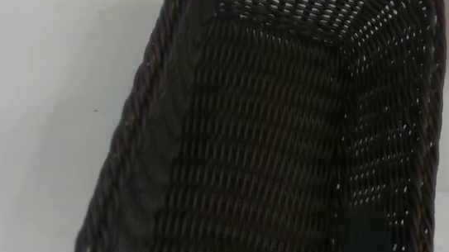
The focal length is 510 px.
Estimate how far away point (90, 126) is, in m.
0.397
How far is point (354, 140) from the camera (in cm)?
41.7
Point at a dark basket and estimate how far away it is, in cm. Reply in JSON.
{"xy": [273, 142], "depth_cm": 41.1}
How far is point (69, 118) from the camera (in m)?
0.395
